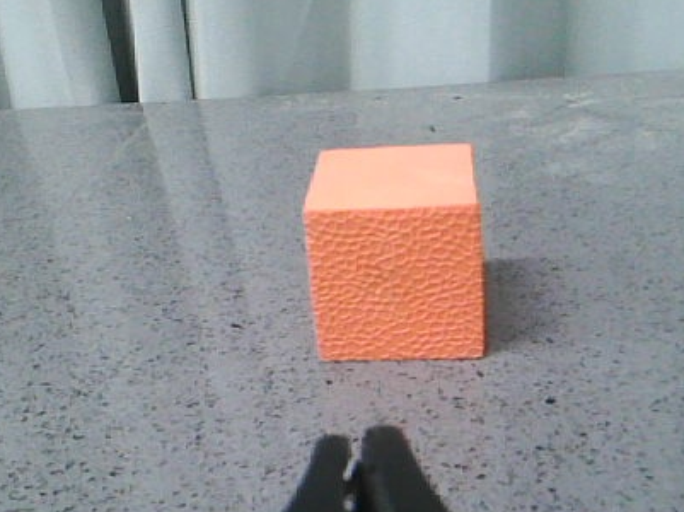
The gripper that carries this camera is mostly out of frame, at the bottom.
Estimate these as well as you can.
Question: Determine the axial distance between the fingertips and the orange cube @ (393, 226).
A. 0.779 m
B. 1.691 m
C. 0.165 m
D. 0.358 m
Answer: C.

